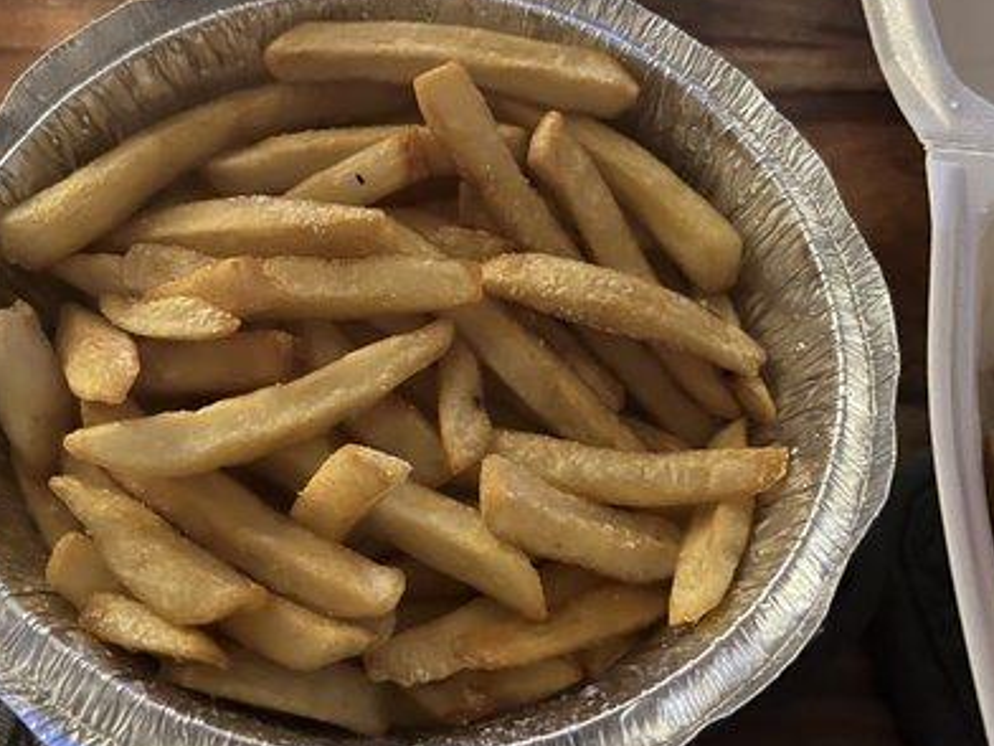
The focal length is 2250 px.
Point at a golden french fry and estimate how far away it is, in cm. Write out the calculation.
Location: (168, 161)
Edges: (1, 242), (396, 90)
Size in the image = √((396 - 1)² + (242 - 90)²) = 423 px
Real size ≈ 8.2 cm
Depth = focal length × real size / size in the image = 2250 × 8.2 / 423 = 43.6 cm
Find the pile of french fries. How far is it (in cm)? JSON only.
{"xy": [381, 381], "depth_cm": 40.9}
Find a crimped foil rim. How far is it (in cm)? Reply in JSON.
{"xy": [602, 732], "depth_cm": 39.9}
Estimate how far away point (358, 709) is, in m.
0.40
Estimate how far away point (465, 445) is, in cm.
41.1
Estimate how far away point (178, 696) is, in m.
0.40
